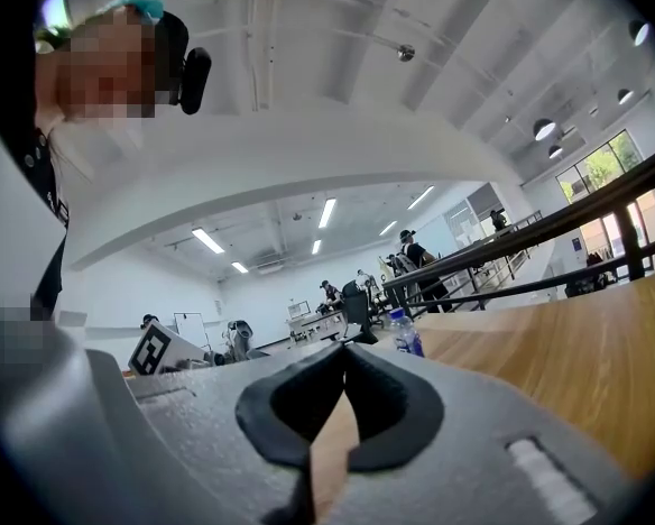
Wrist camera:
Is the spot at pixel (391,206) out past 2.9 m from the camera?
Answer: yes
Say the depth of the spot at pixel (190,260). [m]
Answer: 4.05 m
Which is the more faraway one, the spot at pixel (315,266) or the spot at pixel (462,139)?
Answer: the spot at pixel (315,266)
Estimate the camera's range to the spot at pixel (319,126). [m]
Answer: 1.76 m
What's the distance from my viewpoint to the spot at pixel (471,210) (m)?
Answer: 3.84 m
